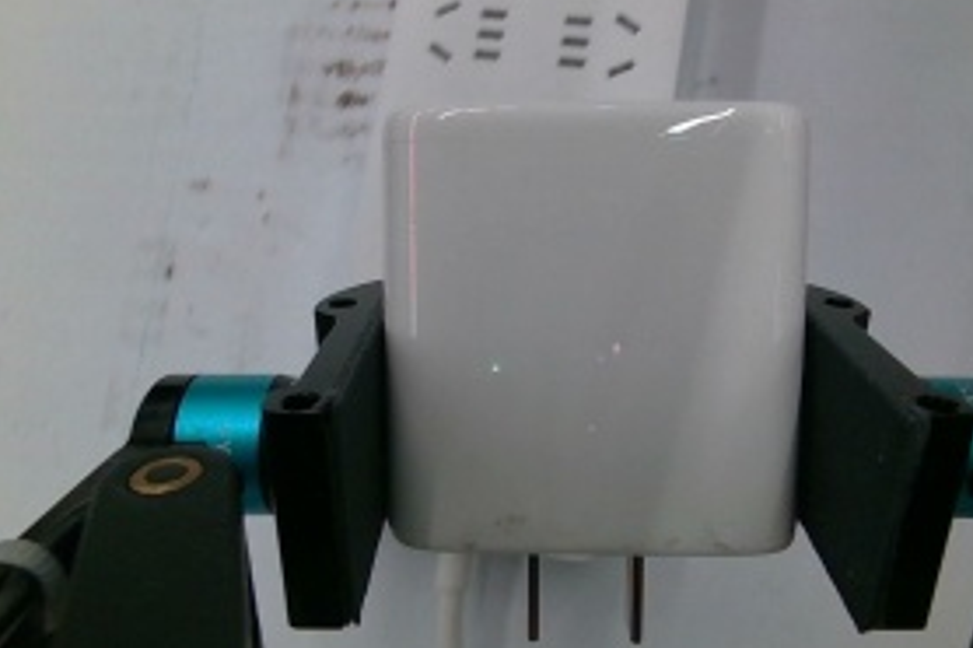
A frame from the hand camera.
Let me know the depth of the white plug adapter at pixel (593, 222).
8.6 centimeters
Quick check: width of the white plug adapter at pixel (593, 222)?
4.8 centimeters
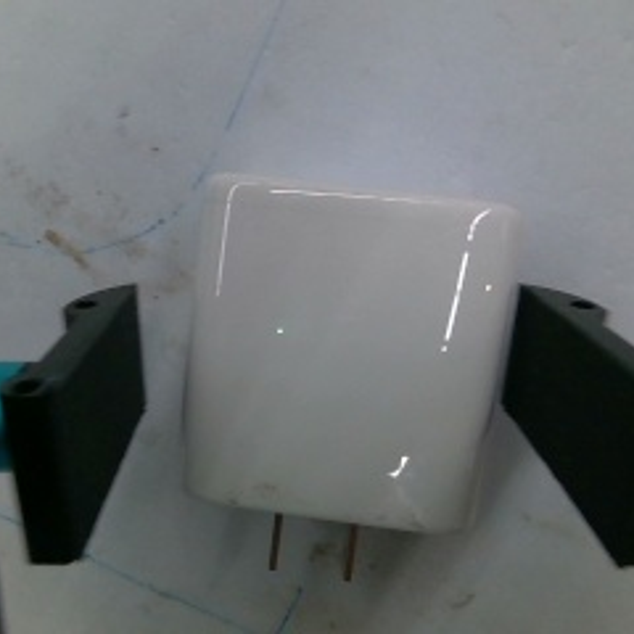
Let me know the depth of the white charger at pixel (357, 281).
8.7 centimeters
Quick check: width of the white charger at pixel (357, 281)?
4.7 centimeters
